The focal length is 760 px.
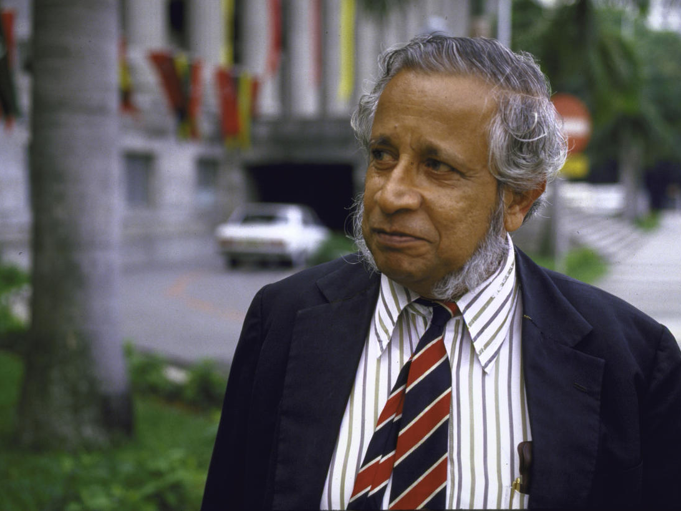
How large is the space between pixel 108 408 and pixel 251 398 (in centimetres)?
378

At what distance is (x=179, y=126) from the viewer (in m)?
17.5

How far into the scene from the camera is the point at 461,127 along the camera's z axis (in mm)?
1570

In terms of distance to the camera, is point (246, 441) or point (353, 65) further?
point (353, 65)

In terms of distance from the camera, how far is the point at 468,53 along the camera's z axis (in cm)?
158

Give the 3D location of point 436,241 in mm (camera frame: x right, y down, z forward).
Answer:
(202, -29, 1609)

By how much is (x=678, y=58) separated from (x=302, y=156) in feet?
44.3

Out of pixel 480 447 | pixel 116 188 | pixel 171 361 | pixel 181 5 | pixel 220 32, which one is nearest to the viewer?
pixel 480 447

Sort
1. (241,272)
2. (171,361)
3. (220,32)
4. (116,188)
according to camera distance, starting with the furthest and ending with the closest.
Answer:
(220,32) > (241,272) > (171,361) > (116,188)

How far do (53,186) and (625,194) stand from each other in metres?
35.0

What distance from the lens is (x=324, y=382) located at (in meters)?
1.67

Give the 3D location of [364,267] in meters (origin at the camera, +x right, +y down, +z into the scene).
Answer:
(0.06, 0.03, 1.87)

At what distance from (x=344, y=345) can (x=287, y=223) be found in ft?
51.8

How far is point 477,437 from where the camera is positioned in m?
1.61

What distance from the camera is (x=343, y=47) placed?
19735 millimetres

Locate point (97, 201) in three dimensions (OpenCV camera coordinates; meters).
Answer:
(-1.60, -0.35, 5.05)

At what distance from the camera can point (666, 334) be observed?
1693mm

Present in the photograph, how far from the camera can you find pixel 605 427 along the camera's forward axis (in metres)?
1.60

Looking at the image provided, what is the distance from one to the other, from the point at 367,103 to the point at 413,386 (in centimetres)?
67

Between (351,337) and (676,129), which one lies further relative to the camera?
(676,129)

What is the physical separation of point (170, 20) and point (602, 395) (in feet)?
106

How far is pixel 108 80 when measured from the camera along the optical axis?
5.00 meters

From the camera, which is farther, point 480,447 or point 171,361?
point 171,361
